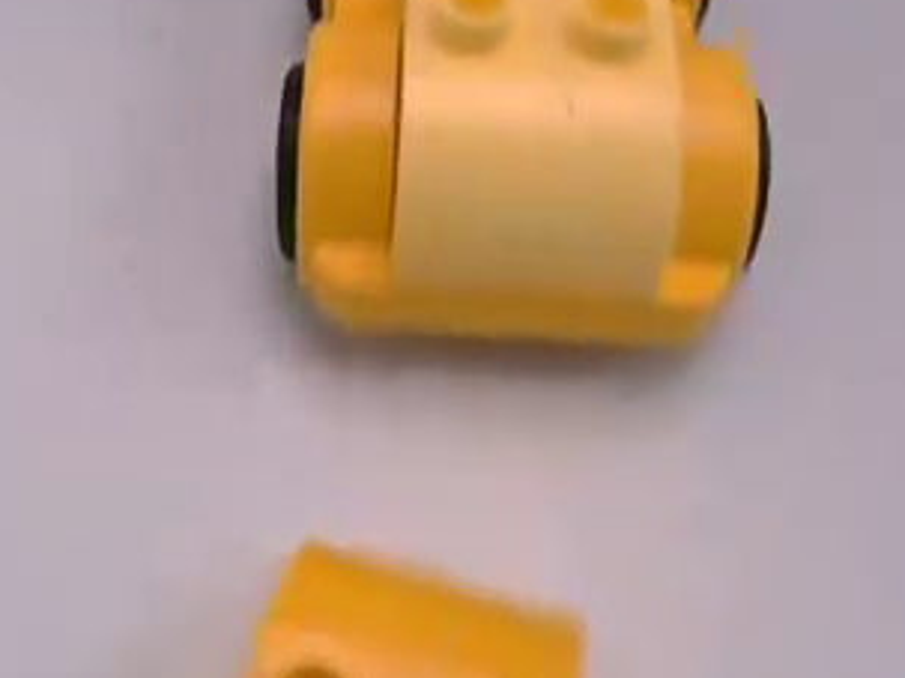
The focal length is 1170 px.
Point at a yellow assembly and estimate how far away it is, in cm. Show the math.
Pixel: (521, 156)
Edge pixels: (315, 30), (738, 55)
Span in the image = sqrt((738 - 315)^2 + (55 - 30)^2) = 424 px
Actual span ≈ 5.3 cm
Depth = focal length * actual span / span in the image = 1170 * 5.3 / 424 = 14.6 cm
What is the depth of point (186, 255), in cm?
16.7
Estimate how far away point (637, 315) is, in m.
0.144
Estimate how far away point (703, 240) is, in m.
0.142
